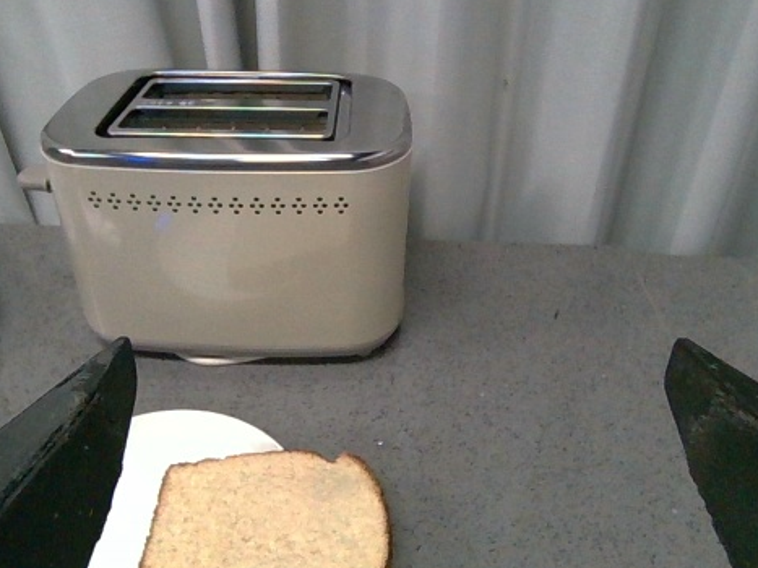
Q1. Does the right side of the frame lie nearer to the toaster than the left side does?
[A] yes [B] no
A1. [B] no

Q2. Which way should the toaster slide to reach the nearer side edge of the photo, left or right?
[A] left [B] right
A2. [A] left

